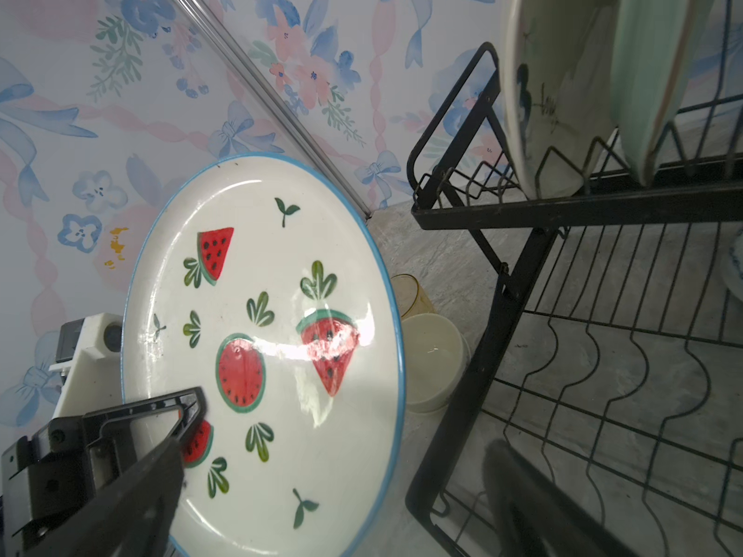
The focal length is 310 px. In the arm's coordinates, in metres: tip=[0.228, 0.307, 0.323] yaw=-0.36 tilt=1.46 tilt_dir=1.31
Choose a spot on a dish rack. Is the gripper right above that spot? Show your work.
Dish rack: at (643, 391)
Where the gripper would land: below the image
Gap right in the image ≈ 0.123 m
Gap up in the image ≈ 0.128 m
Image right, in the arm's axes = (cos(yaw), sin(yaw)) = (cos(-0.36), sin(-0.36)) = (0.936, -0.352)
Image up, in the arm's axes = (-sin(yaw), cos(yaw)) = (0.352, 0.936)
Move = gap right × image right + gap up × image up = 0.123 × (0.936, -0.352) + 0.128 × (0.352, 0.936) = (0.160, 0.077) m
Target = tip + move = (0.228, 0.307) + (0.160, 0.077) = (0.388, 0.384) m
Distance to move = √(0.160² + 0.077²) = 0.178 m
Lined up (within 0.02 m)? 0.178 ≥ 0.02, so no
